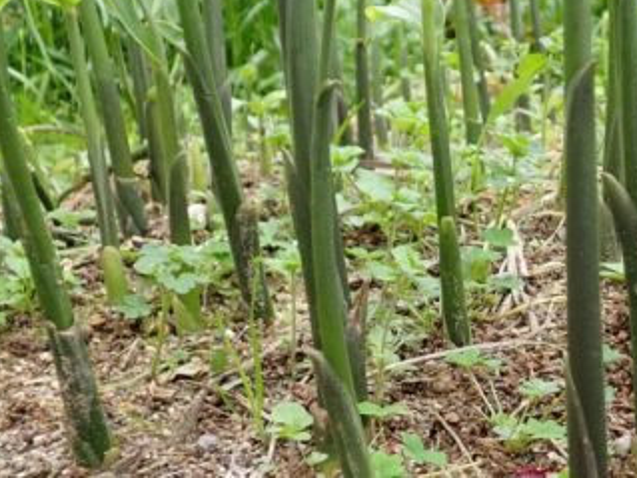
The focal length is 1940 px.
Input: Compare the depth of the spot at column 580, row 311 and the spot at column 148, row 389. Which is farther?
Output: The spot at column 148, row 389 is farther.
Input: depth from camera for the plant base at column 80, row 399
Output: The plant base at column 80, row 399 sits about 97.6 cm away.
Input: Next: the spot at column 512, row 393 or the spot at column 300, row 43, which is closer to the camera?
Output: The spot at column 300, row 43 sits closer.
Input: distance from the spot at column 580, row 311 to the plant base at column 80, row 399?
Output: ~27.3 cm
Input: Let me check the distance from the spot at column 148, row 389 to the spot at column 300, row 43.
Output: Close to 27.1 cm.
